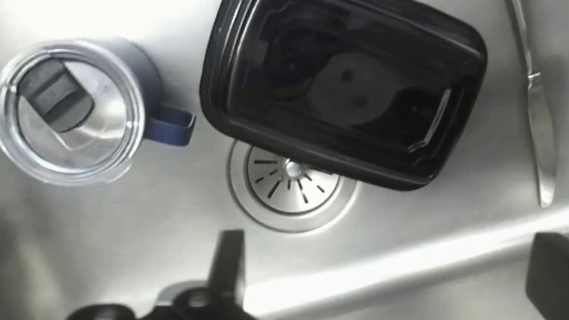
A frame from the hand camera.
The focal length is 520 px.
**Question:** What's the depth to the handle at pixel 172,127?
**Answer:** 34.6 cm.

**Question:** What's the depth to the surface at 527,107?
**Answer:** 45.1 cm.

**Question:** What's the depth to the metal knife at pixel 530,76?
**Answer:** 44.1 cm.

**Question:** What's the depth to the surface at 305,40?
**Answer:** 37.9 cm.

**Question:** What's the depth to the black Tupperware at pixel 344,69?
**Answer:** 38.3 cm.

**Question:** What's the depth to the surface at 86,81?
**Answer:** 32.6 cm.

